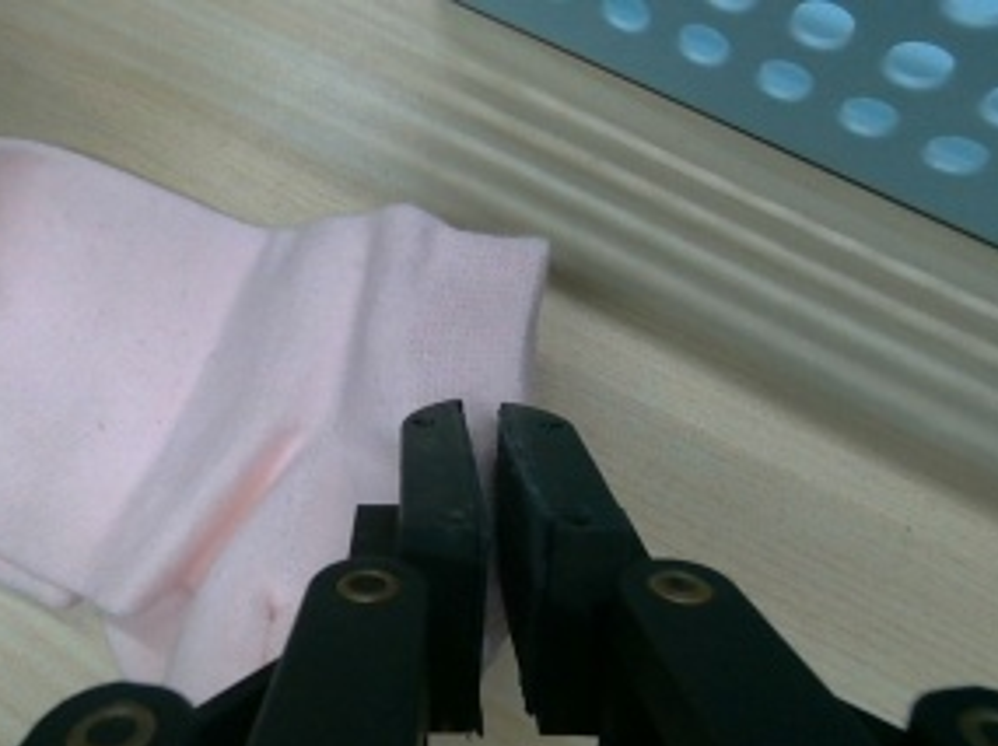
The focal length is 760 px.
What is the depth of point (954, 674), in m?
0.136
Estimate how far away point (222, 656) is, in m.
0.124
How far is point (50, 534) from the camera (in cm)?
14.7
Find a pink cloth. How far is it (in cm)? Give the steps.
Position in the image: (89, 397)
Opposite edges: (58, 602), (154, 186)
Size in the image = sqrt((154 - 58)^2 + (602 - 186)^2) = 427 px
Actual size ≈ 8.7 cm
Distance = focal length * actual size / size in the image = 760 * 8.7 / 427 = 15.5 cm
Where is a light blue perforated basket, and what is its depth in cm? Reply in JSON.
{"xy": [975, 103], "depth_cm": 11.2}
